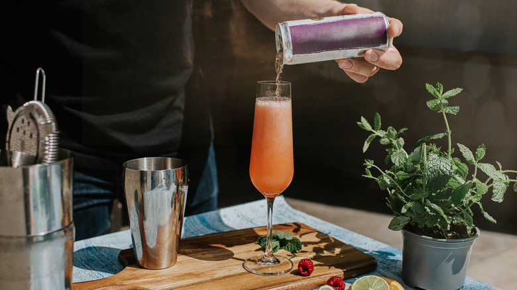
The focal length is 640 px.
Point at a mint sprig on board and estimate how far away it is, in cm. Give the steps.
Position in the image: (282, 241)
Edges: (258, 239), (301, 243)
Size in the image = √((301 - 258)² + (243 - 239)²) = 43 px
Physical size ≈ 6.2 cm
Distance from the camera = focal length × physical size / size in the image = 640 × 6.2 / 43 = 92.3 cm
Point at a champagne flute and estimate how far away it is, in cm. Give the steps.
Position in the image: (272, 163)
Edges: (268, 274), (273, 81)
Size in the image = √((273 - 268)² + (274 - 81)²) = 193 px
Physical size ≈ 26.4 cm
Distance from the camera = focal length × physical size / size in the image = 640 × 26.4 / 193 = 87.5 cm
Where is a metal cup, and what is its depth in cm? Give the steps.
Position in the image: (156, 208)
Edges: (156, 157), (156, 268)
Size in the image = 268 - 157 = 111 px
Physical size ≈ 14.3 cm
Distance from the camera = focal length × physical size / size in the image = 640 × 14.3 / 111 = 82.5 cm
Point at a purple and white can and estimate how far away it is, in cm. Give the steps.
Position in the image: (332, 37)
Edges: (276, 44), (386, 30)
Size in the image = √((386 - 276)² + (44 - 30)²) = 111 px
Physical size ≈ 14.0 cm
Distance from the camera = focal length × physical size / size in the image = 640 × 14.0 / 111 = 80.7 cm
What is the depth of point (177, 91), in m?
1.134
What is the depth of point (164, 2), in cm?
112.7
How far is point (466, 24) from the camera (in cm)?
117.3
